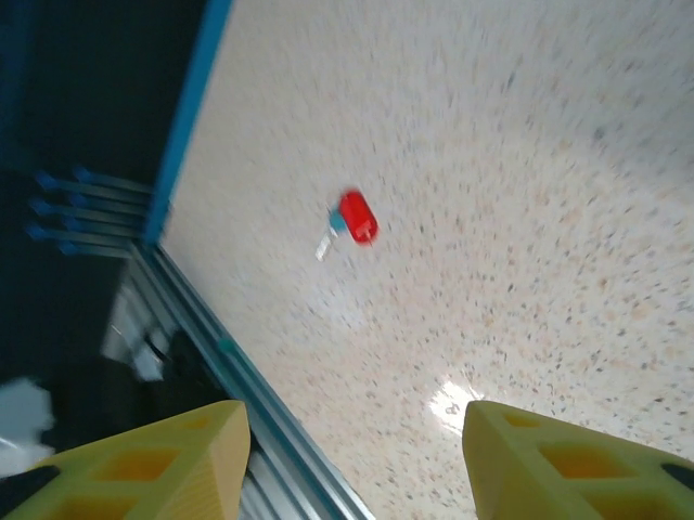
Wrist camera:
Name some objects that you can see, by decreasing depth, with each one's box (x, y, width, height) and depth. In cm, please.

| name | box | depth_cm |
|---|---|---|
| small blue object | [57, 242, 22, 14] | 60.2 |
| small blue object | [62, 216, 21, 15] | 59.0 |
| small blue object | [68, 193, 20, 14] | 58.1 |
| small blue object | [73, 166, 20, 17] | 56.9 |
| small blue object | [25, 222, 23, 20] | 56.6 |
| small blue object | [29, 198, 24, 18] | 55.8 |
| blue-edged dark panel | [143, 0, 89, 245] | 55.5 |
| small blue object | [36, 170, 23, 21] | 55.1 |
| blue-edged dark panel | [13, 0, 195, 188] | 53.9 |
| small blue object | [329, 208, 18, 26] | 34.2 |
| red cylindrical object | [338, 190, 40, 55] | 32.3 |

